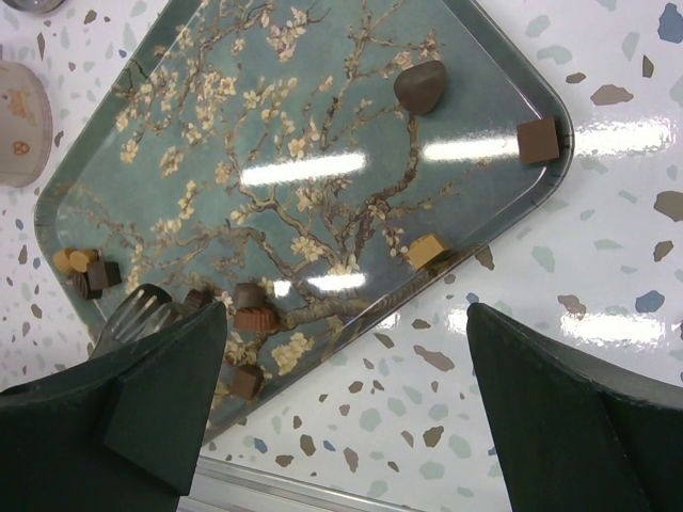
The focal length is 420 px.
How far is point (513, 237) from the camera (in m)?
0.272
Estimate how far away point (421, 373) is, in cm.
30.8
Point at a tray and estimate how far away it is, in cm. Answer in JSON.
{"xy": [250, 152], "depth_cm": 33.6}
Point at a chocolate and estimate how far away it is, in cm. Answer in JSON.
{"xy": [102, 272], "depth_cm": 39.9}
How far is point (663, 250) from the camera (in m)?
0.241
